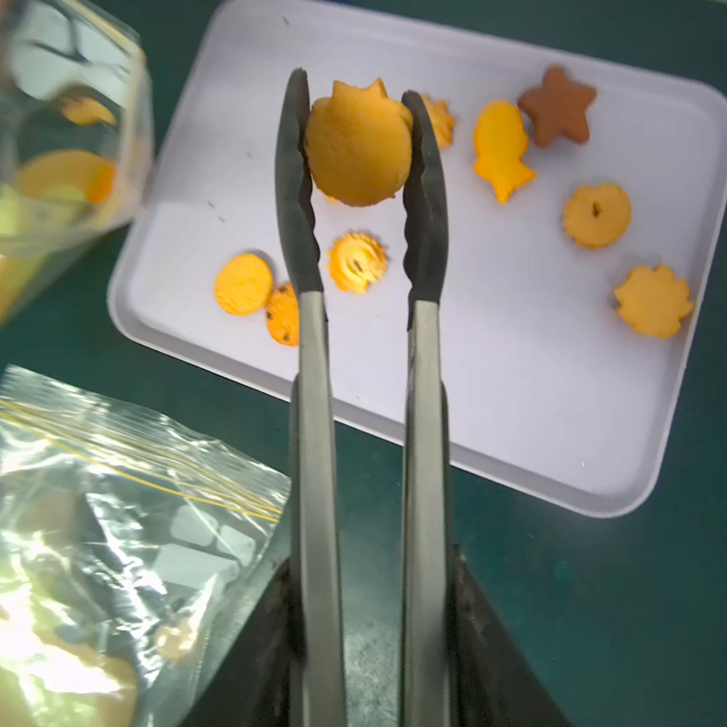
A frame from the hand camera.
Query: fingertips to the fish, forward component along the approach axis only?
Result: Around 23.8 cm.
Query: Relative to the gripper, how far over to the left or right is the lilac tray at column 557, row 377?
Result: Right 11.9 cm.
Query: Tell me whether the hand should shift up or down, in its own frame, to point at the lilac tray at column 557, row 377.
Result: Down.
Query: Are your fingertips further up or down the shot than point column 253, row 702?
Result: Up.
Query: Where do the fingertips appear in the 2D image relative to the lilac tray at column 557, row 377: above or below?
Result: Below.
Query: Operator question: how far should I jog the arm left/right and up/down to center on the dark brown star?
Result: Right 12.3 cm, up 10.5 cm.
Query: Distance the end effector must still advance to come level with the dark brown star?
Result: Around 24.9 cm.
